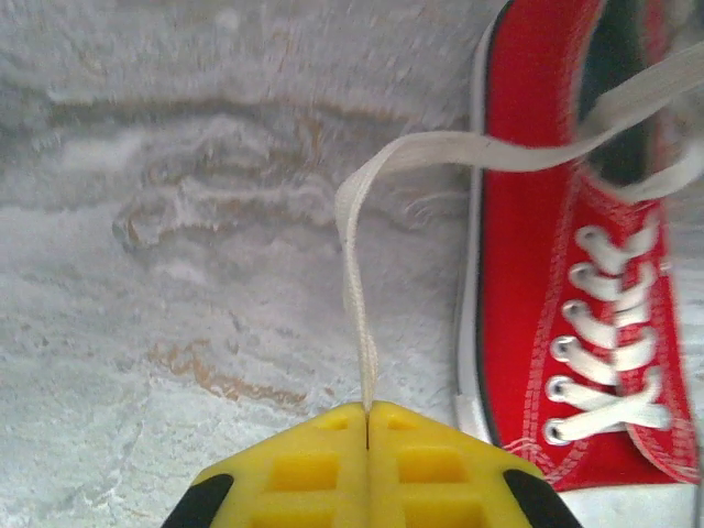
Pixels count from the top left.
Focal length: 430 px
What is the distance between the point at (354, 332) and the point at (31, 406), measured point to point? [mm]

I get 144 millimetres.

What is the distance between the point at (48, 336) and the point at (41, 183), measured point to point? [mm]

I get 67 millimetres.

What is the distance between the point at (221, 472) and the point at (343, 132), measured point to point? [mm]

I get 162 millimetres.

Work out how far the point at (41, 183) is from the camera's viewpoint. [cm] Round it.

Somewhere near 19 centimetres.

